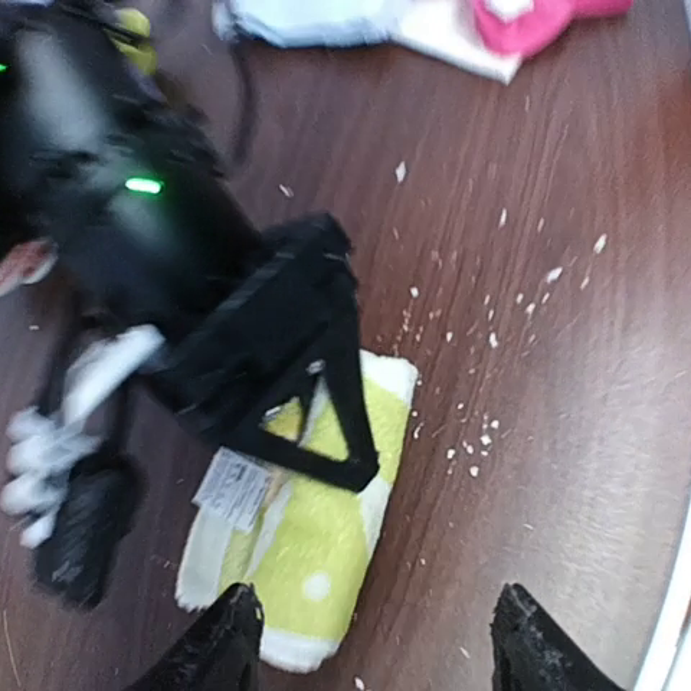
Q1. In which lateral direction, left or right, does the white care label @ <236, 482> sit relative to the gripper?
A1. Left.

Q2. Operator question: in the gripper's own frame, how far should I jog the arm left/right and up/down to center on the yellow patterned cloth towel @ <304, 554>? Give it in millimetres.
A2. Left by 27 millimetres / down by 53 millimetres.

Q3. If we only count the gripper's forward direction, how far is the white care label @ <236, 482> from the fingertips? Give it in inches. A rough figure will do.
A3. 4 inches.

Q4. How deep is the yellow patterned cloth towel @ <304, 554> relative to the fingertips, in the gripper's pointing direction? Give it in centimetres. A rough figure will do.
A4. 6 centimetres.

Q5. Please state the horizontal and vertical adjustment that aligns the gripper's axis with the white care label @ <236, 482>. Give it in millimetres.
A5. Left by 63 millimetres / down by 53 millimetres.

